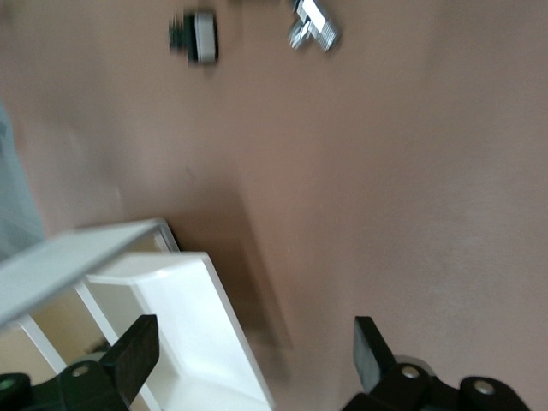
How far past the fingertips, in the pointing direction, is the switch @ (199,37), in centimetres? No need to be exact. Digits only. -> 20
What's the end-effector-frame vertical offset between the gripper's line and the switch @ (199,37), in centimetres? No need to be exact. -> up 22
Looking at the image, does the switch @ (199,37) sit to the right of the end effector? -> No.
